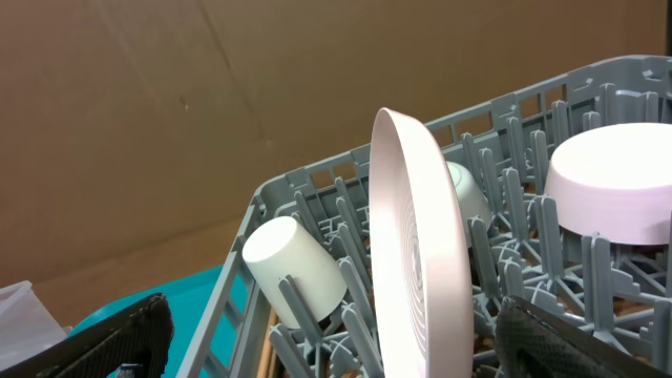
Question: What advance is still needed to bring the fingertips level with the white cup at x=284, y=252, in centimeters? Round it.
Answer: 16 centimeters

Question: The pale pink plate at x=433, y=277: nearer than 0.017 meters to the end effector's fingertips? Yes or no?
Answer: no

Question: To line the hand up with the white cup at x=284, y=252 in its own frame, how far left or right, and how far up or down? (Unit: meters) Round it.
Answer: left: 0.04 meters, then down: 0.10 meters

